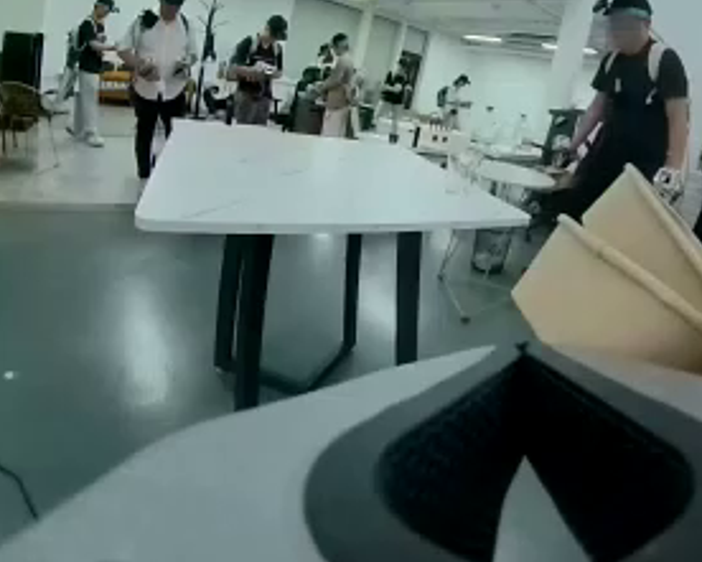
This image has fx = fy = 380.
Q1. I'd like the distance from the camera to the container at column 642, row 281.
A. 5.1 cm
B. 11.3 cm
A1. B

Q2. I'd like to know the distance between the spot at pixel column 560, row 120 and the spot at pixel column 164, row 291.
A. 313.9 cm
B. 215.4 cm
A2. A

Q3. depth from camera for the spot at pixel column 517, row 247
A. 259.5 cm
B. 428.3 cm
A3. A

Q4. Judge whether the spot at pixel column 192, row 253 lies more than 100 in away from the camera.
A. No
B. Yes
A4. A

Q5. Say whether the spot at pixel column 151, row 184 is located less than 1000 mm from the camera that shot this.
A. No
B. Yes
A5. B

